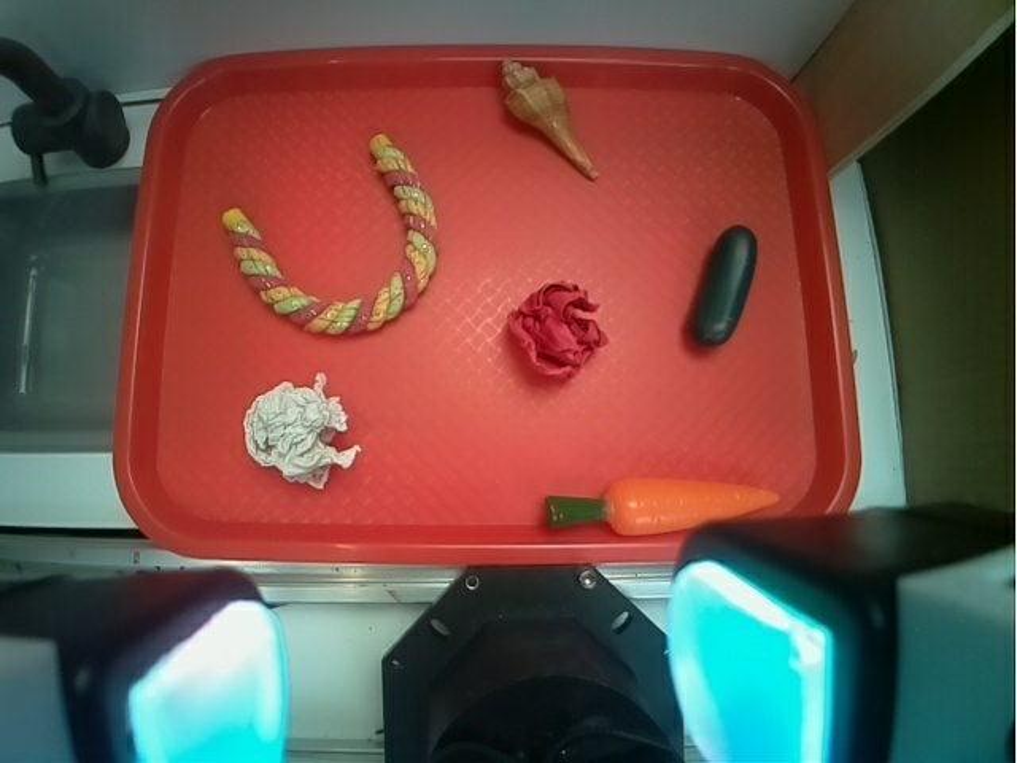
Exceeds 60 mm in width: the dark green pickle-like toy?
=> No
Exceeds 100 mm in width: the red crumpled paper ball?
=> No
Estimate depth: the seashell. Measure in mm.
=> Around 297 mm
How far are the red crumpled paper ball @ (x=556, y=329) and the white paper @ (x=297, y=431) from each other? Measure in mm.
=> Around 134 mm
